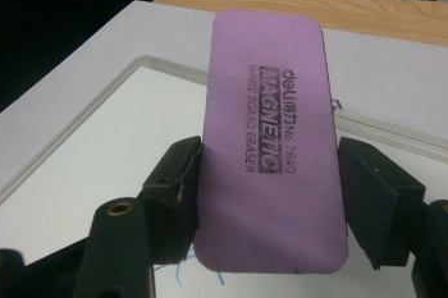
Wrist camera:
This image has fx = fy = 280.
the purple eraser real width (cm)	4.6
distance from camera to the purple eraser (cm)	8.6
